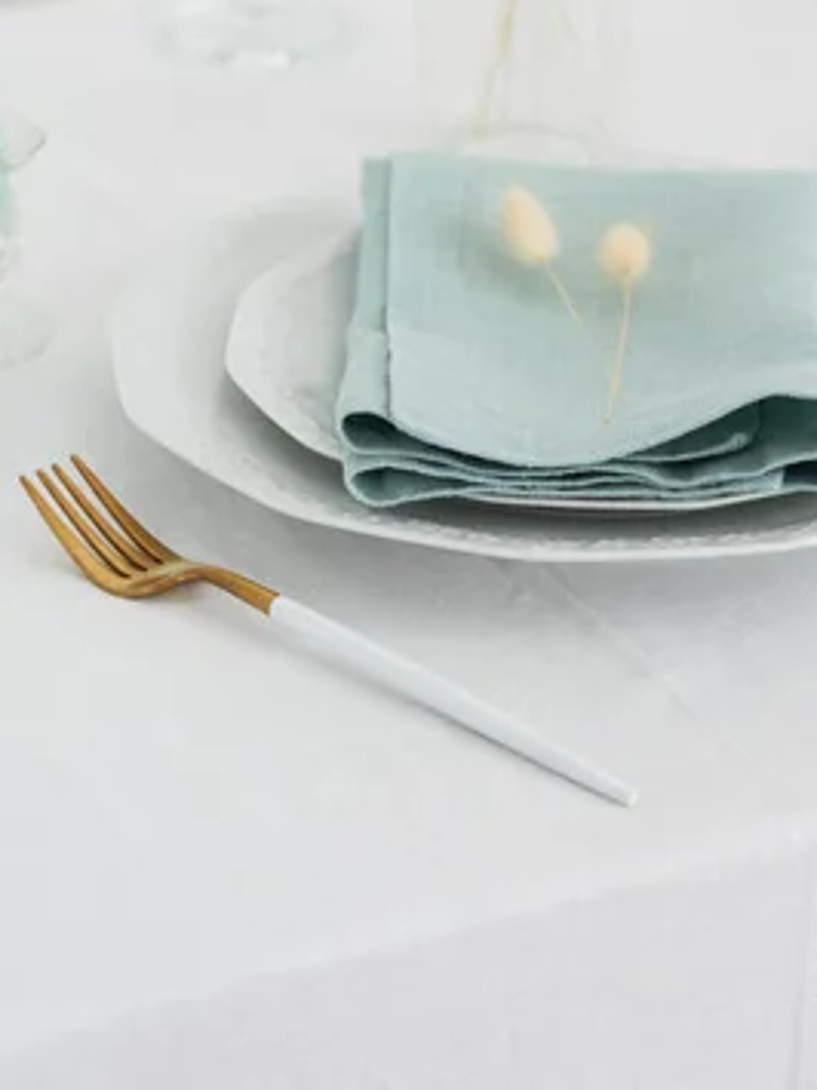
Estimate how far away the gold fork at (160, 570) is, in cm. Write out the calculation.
Endpoints: (46, 465), (621, 806)
Actual size ≈ 19.1 cm
Size in pixels = √((621 - 46)² + (806 - 465)²) = 669 px
Focal length ≈ 3870 px
Depth = focal length · actual size / size in pixels = 3870 · 19.1 / 669 = 110.5 cm
